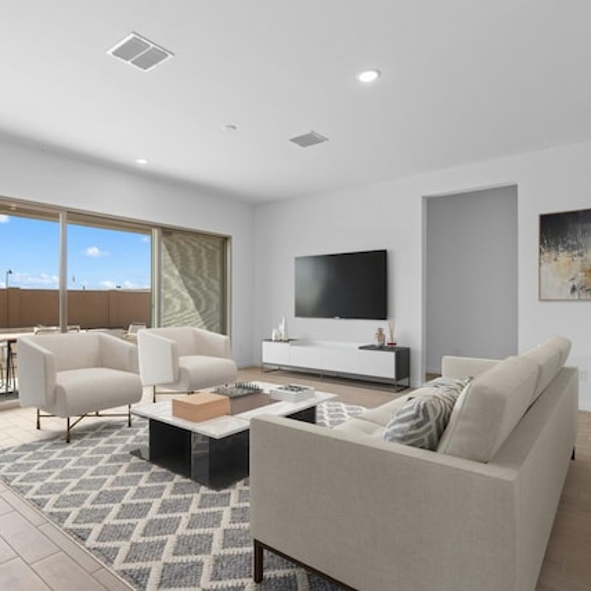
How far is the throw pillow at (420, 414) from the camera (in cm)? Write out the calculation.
Edge pixels: (382, 437), (469, 379)
True span: about 35.3 cm
Span in the image = sqrt((469 - 382)^2 + (437 - 379)^2) = 105 px
Focal length: about 430 px
Distance from the camera = focal length * true span / span in the image = 430 * 35.3 / 105 = 144.6 cm
